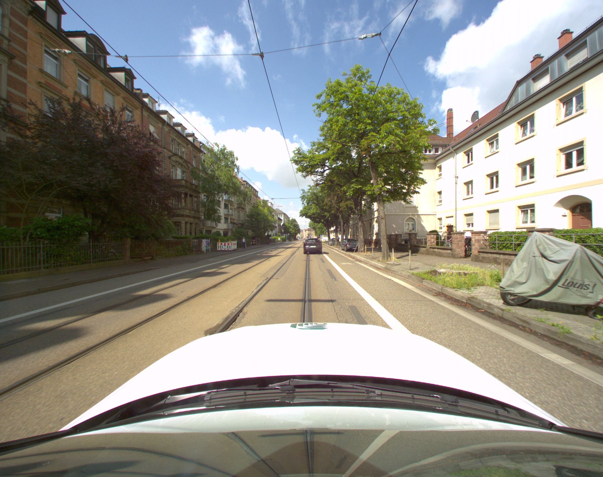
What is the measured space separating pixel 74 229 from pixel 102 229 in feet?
7.91

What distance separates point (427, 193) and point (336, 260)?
1699 cm

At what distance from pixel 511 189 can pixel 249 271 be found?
19.4 meters

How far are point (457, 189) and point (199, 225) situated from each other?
3138cm

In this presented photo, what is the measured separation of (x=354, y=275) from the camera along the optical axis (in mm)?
9421

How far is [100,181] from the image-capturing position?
33.1 ft

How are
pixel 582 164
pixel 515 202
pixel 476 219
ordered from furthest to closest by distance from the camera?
1. pixel 476 219
2. pixel 515 202
3. pixel 582 164

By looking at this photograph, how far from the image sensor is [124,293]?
658cm

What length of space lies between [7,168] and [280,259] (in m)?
13.5

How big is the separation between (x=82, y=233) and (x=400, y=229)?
87.3 feet

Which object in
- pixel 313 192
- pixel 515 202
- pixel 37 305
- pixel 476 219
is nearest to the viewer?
pixel 37 305

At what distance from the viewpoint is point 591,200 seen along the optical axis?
11848 mm

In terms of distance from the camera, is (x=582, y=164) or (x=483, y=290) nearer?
(x=483, y=290)

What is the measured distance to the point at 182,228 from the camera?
27.4 m

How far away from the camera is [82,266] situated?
36.1ft

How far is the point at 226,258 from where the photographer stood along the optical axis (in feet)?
59.2

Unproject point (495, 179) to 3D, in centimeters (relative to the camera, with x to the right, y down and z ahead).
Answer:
(1530, -461, 1820)

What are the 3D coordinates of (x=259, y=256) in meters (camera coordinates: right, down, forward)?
(-3.93, 1.63, 19.42)

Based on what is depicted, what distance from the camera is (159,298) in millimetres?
5874

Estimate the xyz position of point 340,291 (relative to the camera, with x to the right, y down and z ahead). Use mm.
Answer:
(991, 1540, 6527)

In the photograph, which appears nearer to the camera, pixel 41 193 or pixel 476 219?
pixel 41 193

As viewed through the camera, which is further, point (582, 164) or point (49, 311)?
point (582, 164)

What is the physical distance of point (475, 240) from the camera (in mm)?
12011
